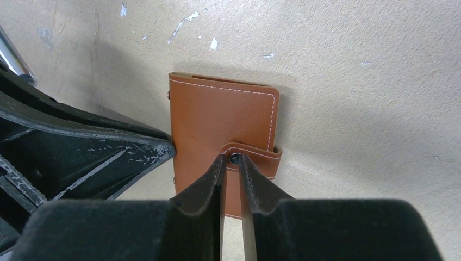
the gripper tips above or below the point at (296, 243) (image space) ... above
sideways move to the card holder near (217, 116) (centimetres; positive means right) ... -1
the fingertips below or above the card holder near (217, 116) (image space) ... below
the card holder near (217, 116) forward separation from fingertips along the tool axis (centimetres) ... 3
